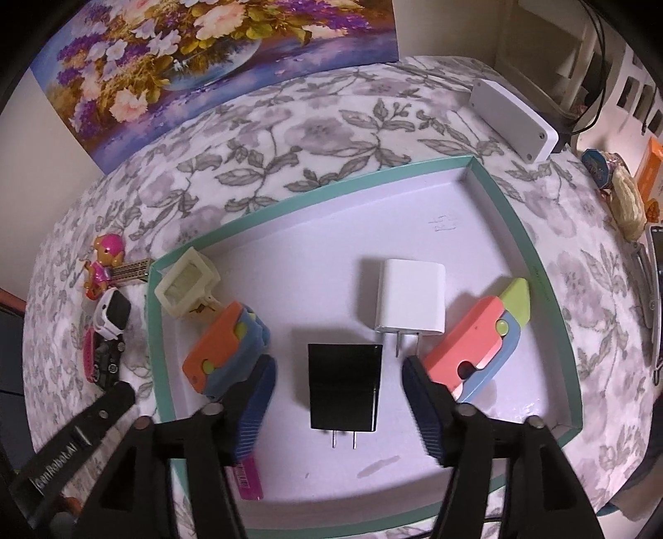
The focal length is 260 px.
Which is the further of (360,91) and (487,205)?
(360,91)

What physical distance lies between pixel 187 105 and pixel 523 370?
53.3cm

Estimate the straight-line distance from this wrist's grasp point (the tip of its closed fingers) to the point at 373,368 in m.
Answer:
0.019

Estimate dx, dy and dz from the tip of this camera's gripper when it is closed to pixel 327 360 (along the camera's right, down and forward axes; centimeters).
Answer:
(-0.6, 0.1, 0.6)

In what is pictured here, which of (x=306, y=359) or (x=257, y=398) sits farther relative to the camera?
(x=306, y=359)

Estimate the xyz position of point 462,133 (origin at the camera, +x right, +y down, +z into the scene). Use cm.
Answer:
(13.5, -16.9, 20.9)

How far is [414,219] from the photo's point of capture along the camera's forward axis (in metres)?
0.185

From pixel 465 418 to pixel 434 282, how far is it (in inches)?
3.51

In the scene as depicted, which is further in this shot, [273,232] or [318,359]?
[273,232]

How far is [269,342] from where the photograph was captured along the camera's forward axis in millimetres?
169

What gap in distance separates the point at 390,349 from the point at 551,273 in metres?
0.155

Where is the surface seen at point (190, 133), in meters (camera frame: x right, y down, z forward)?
(-0.216, -0.236, 0.280)

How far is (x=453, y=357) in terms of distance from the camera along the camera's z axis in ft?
0.437

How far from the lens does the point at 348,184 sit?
0.566ft

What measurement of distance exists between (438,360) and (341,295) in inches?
3.06

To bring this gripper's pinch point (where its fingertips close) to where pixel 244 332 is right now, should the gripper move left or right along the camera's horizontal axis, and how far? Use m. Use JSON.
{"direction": "left", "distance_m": 0.060}

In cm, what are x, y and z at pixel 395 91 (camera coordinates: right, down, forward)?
(7.5, -25.1, 24.1)

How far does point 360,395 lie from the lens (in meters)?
0.128

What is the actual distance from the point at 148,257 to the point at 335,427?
248 mm

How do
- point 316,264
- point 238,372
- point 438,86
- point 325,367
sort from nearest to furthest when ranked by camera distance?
point 325,367
point 238,372
point 316,264
point 438,86

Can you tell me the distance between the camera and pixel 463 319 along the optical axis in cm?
14.4

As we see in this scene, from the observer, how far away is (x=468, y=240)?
17.4 centimetres

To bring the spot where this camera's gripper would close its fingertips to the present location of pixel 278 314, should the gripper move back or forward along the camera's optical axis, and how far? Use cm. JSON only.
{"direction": "forward", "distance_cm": 4.9}

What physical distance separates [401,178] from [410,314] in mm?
107

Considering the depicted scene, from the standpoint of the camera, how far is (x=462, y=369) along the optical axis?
0.133m

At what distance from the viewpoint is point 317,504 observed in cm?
13.4

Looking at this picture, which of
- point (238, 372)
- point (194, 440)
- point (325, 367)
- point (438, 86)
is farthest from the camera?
point (438, 86)
